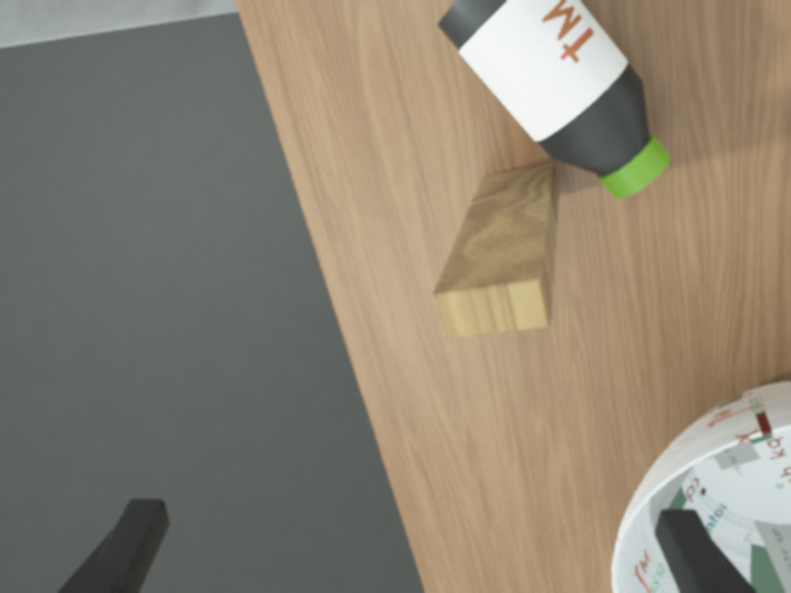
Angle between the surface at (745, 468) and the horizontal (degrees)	0°
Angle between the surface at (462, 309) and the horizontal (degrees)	0°
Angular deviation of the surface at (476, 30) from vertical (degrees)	65°
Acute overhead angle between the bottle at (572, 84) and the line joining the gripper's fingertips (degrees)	45°
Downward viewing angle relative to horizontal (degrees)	58°
